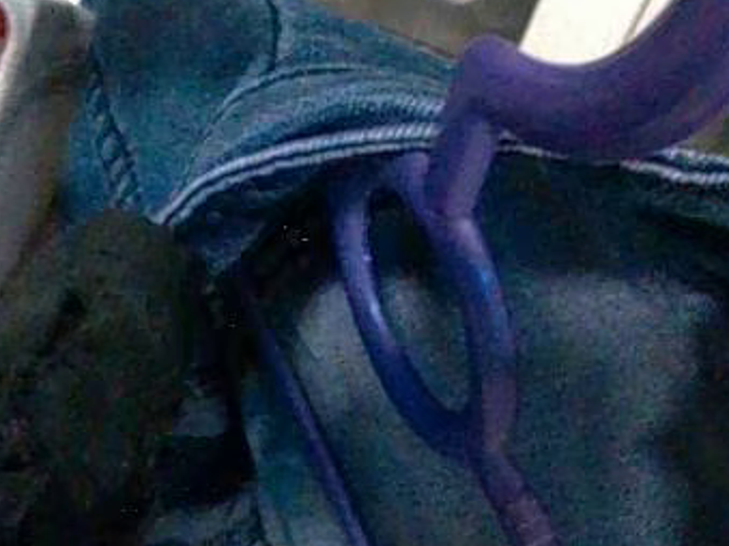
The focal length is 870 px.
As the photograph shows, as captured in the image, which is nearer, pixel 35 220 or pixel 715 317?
pixel 715 317

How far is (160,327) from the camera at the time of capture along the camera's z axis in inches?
3.16

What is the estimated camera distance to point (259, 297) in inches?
4.22

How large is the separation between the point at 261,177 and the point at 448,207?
0.02m

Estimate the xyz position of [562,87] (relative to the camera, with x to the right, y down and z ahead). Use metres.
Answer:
(0.014, -0.013, 0.059)

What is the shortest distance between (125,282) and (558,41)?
1.770ft

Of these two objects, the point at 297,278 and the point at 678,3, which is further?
the point at 297,278

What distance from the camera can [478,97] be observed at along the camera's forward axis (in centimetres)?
6.7

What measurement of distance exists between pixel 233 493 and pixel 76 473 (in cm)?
5.5

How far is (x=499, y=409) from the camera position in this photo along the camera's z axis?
93 millimetres

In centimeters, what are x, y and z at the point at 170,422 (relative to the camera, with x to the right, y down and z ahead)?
(-1.7, 1.3, 8.0)

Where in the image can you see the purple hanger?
[672, 39]

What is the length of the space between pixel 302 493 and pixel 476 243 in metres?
0.04

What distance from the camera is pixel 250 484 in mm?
118

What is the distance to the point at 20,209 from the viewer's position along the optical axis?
0.457 feet

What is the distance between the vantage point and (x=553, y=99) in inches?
2.32

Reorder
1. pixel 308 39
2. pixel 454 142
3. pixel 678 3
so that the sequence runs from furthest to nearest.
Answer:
1. pixel 308 39
2. pixel 454 142
3. pixel 678 3

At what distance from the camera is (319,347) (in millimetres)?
102
